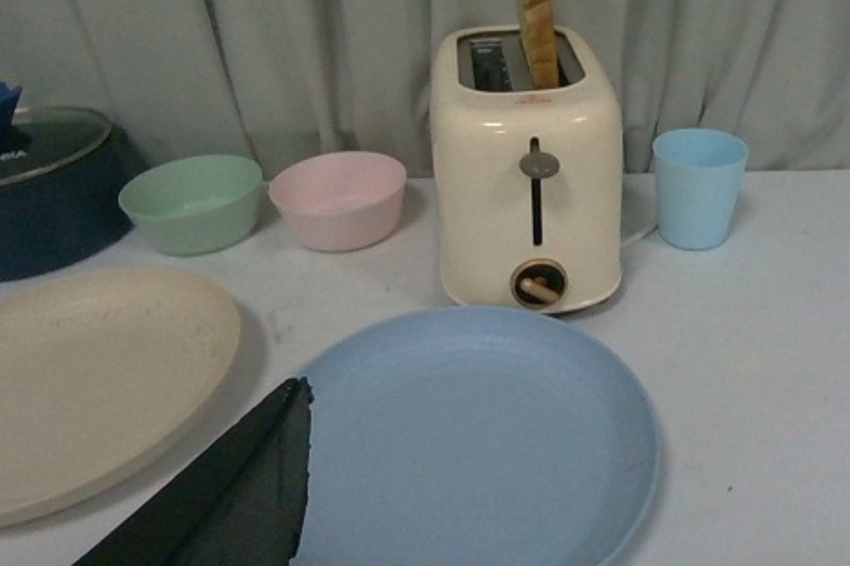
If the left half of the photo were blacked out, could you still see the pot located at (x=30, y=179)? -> no
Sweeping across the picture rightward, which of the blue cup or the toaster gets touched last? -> the blue cup
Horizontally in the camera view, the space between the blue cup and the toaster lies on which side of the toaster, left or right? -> right
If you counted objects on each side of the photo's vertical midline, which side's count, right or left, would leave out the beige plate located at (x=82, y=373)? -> right
